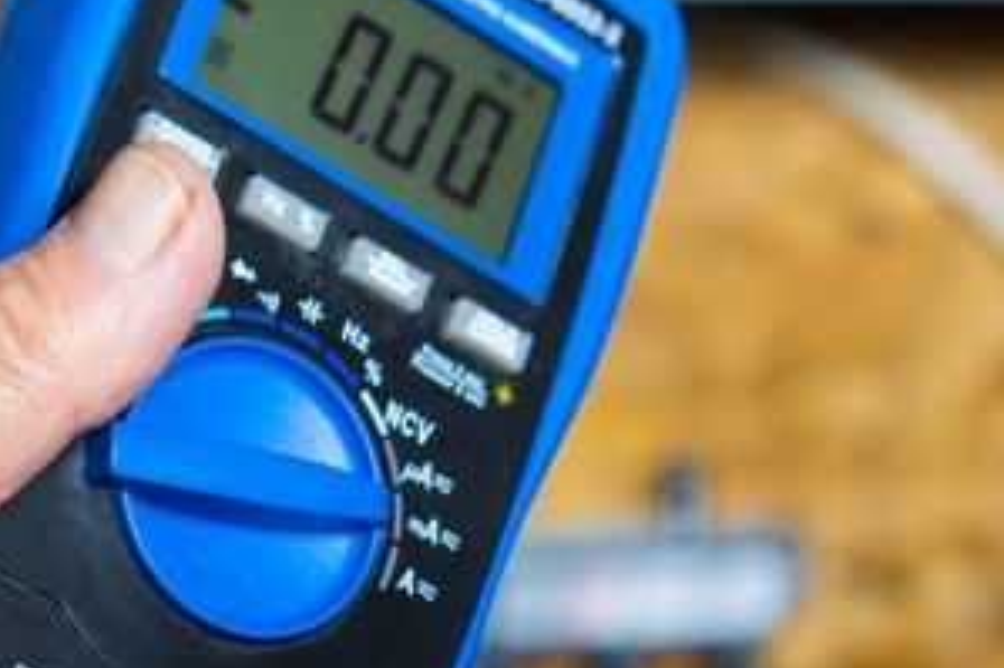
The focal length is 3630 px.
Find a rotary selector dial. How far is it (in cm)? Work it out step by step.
Location: (250, 488)
Endpoints: (176, 360), (324, 626)
Span in the image = sqrt((324 - 176)**2 + (626 - 360)**2) = 304 px
Physical span ~ 3.6 cm
Depth = focal length * physical span / span in the image = 3630 * 3.6 / 304 = 43.0 cm
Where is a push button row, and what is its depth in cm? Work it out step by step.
Location: (357, 253)
Endpoints: (139, 122), (525, 364)
Span in the image = sqrt((525 - 139)**2 + (364 - 122)**2) = 456 px
Physical span ~ 5.5 cm
Depth = focal length * physical span / span in the image = 3630 * 5.5 / 456 = 43.8 cm
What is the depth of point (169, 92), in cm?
42.8
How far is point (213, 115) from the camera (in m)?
0.432
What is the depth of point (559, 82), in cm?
45.7
